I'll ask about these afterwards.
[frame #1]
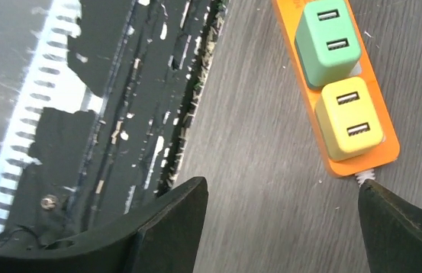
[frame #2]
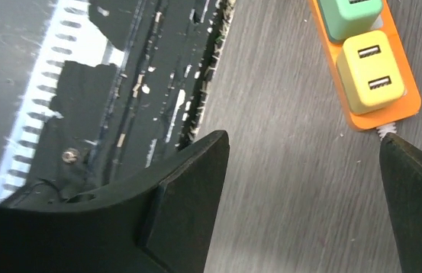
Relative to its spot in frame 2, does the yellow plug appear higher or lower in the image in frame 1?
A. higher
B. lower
B.
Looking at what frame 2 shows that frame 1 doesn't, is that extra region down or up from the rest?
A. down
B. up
A.
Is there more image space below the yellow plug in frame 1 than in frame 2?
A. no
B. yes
A.
